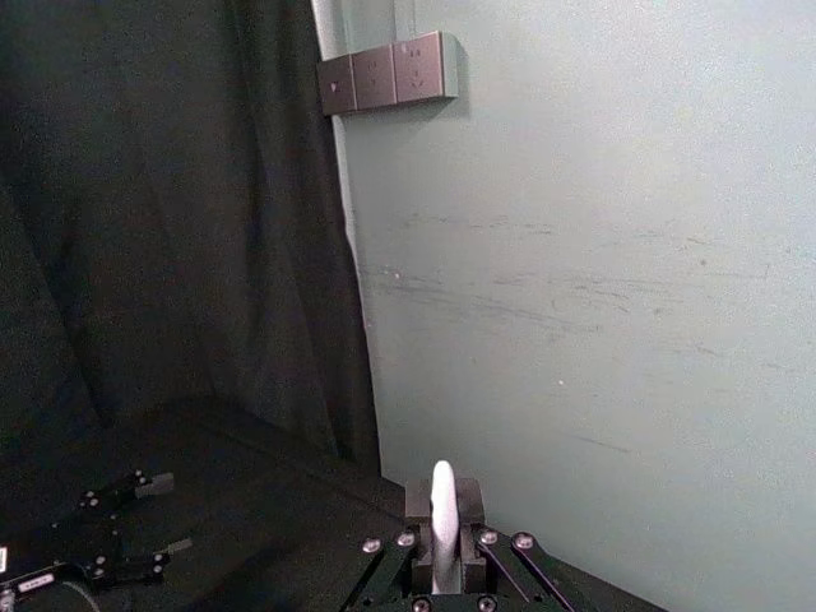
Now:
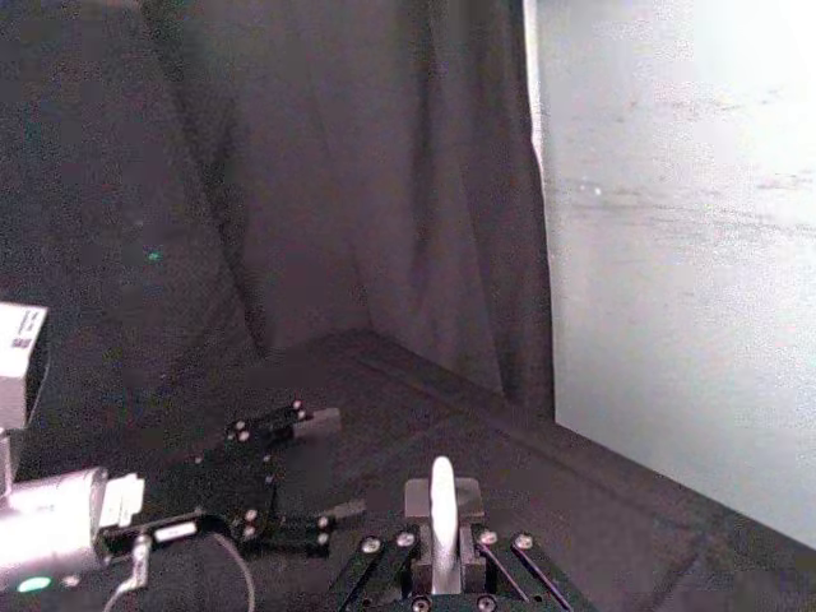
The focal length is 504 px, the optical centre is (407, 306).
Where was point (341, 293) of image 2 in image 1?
[183, 363]
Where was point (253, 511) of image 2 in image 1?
[102, 557]
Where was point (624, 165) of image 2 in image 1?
[413, 257]
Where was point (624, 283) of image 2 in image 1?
[421, 346]
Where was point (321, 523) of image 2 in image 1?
[157, 558]
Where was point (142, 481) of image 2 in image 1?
[5, 548]
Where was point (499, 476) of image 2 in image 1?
[306, 512]
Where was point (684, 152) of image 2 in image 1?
[451, 252]
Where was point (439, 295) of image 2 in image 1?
[274, 359]
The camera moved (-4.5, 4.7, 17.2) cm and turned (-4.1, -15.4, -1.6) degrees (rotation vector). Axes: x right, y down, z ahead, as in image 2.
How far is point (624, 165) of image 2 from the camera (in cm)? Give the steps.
Match in image 1: (413, 257)
Lens distortion: small
Without the rotation = (413, 257) rotated by (4.1, 15.4, 1.6) degrees = (555, 219)
Parallax in x = 555 - 624 = -69 px
Pixels from centre = 555 - 407 = 148 px
Depth = (focal length * move right - pixels from centre * move ahead) / parallax = (504 * (-4.5) - 148 * 17.2) / (-69) = (-2268 - 2545.6) / (-69) = -4813.6 / (-69) = 69.8 cm
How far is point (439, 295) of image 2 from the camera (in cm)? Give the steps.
Match in image 1: (274, 359)
Lens distortion: small
Without the rotation = (274, 359) rotated by (4.1, 15.4, 1.6) degrees = (412, 320)
Parallax in x = 412 - 439 = -27 px
Pixels from centre = 412 - 407 = 5 px
Depth = (focal length * move right - pixels from centre * move ahead) / parallax = (504 * (-4.5) - 5 * 17.2) / (-27) = (-2268 - 86) / (-27) = -2354 / (-27) = 87.2 cm
